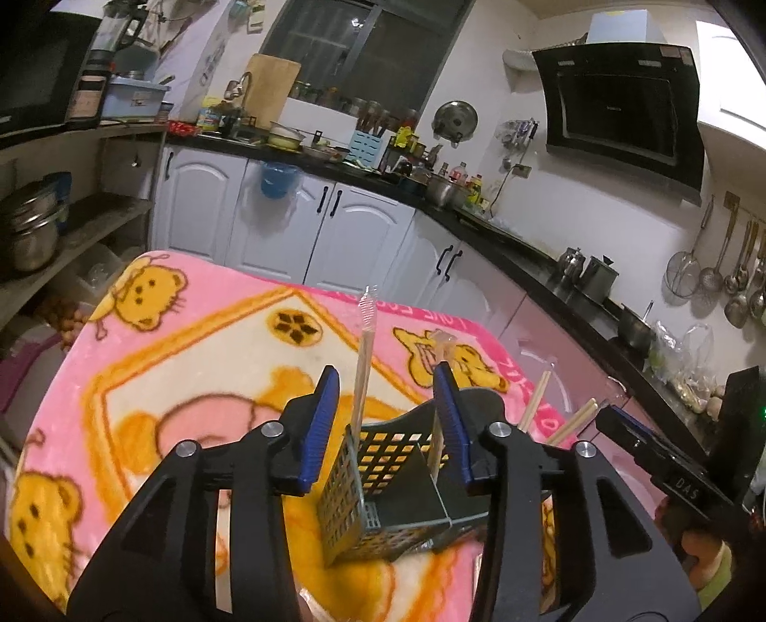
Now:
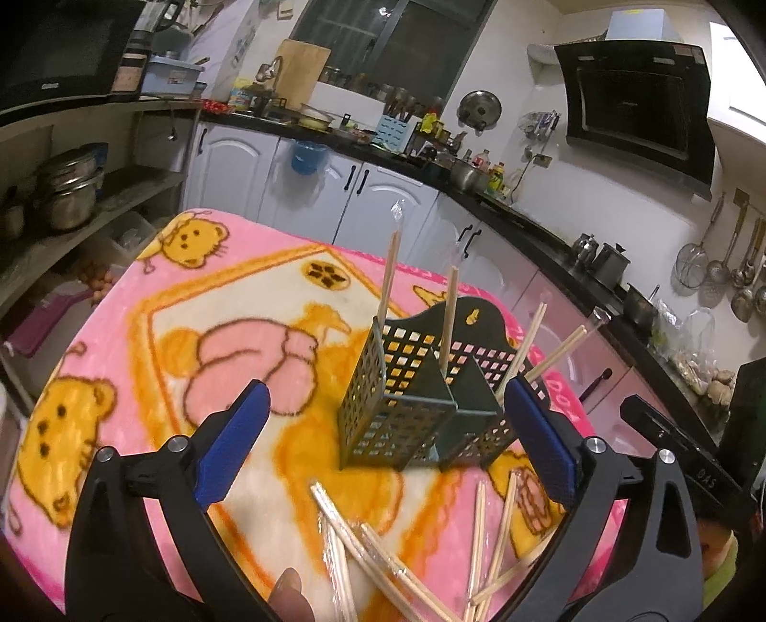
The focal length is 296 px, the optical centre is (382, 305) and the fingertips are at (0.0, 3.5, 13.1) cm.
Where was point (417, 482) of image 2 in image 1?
[410, 570]
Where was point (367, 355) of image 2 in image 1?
[342, 469]
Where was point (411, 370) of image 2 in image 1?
[394, 465]
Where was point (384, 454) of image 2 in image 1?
[373, 553]
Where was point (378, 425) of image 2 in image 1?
[363, 542]
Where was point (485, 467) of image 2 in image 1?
[482, 540]
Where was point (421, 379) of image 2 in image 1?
[406, 475]
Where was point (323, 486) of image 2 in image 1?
[309, 590]
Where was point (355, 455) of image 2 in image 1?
[341, 557]
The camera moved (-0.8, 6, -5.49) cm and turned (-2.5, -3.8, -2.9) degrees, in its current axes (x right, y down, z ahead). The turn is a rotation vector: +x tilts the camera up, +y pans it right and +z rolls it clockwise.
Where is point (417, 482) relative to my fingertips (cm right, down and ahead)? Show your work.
Same point in image 1: (410, 570)
Lens distortion: too large to triangulate
Depth by eye ≈ 24.8 cm
Right of the camera ≈ 3.4 cm
Down from the camera ≈ 17.2 cm
Offset = (right, down, depth) - fingertips = (3.4, 17.2, 24.8) - (0.0, 3.5, 13.1) = (3.4, 13.7, 11.7) cm
Between the fingers? no
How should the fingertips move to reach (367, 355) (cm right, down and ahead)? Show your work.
Same point in image 1: (342, 469)
Lens distortion: too large to triangulate
Depth by eye ≈ 23.8 cm
Right of the camera = (x - centre x) × depth / focal length = (367 - 382) × 23.8 / 296 = -1.2 cm
Down from the camera = (y - centre y) × depth / focal length = (355 - 305) × 23.8 / 296 = 4.0 cm
Offset = (right, down, depth) - fingertips = (-1.2, 4.0, 23.8) - (0.0, 3.5, 13.1) = (-1.2, 0.5, 10.7) cm
Between the fingers? no
